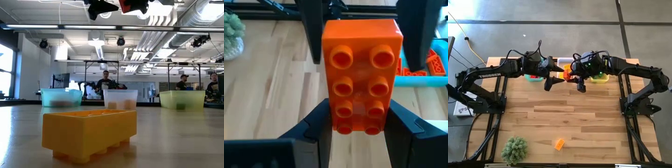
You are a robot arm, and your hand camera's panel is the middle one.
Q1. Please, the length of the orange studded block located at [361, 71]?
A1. 62 mm.

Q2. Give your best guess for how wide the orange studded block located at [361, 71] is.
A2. 31 mm.

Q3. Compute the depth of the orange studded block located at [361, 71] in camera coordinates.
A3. 74 mm.

